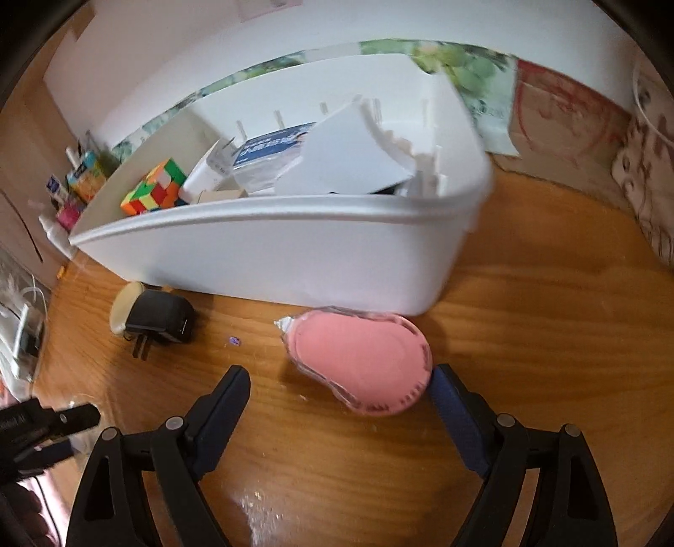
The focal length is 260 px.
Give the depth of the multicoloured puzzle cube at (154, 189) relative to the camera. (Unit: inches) That's 7.1 inches.
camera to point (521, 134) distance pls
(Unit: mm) Somewhere near 197 millimetres.
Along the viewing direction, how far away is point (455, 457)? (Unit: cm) Somewhere near 9.9 centimetres.
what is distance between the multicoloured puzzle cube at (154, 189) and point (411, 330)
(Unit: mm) Best guess: 243 millimetres.
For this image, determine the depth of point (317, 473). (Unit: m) Point (317, 473) sits about 0.107 metres away.
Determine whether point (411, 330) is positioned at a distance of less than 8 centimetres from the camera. no
